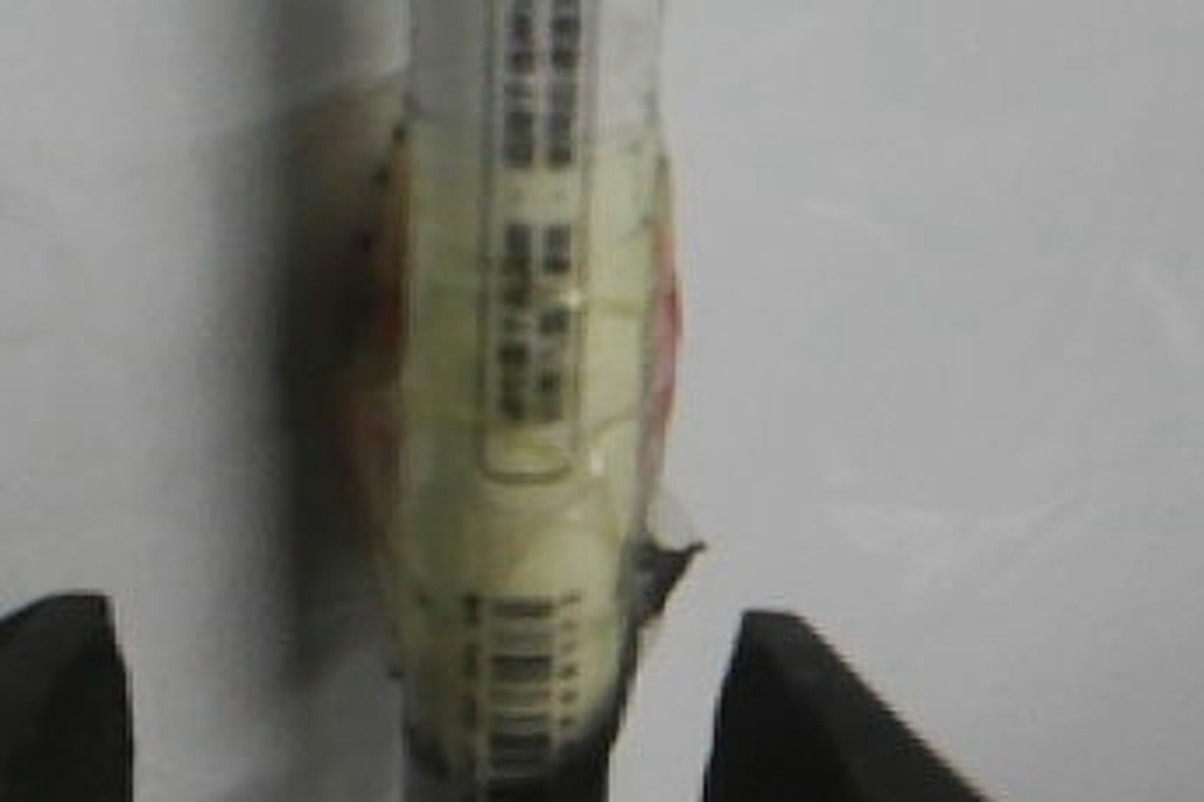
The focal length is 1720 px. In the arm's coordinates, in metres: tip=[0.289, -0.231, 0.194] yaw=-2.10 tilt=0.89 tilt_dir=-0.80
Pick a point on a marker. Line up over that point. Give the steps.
Marker: pixel (526, 348)
Going straight down, the gripper lands at: (416, 728)
Error right in the image ≈ -0.006 m (measured parallel to the ground, though from here the point appears right of the landing spot)
Error up in the image ≈ 0.014 m
Image right, in the arm's axes = (cos(yaw), sin(yaw)) = (cos(-2.10), sin(-2.10)) = (-0.505, -0.863)
Image up, in the arm's axes = (-sin(yaw), cos(yaw)) = (0.863, -0.505)
Move = error right × image right + error up × image up = -0.006 × (-0.505, -0.863) + 0.014 × (0.863, -0.505) = (0.015, -0.002) m
Target = tip + move = (0.289, -0.231) + (0.015, -0.002) = (0.304, -0.233) m
Length of the move = √(0.015² + (-0.002)²) = 0.015 m
Lined up already (within 0.02 m)? 0.015 < 0.02, so yes
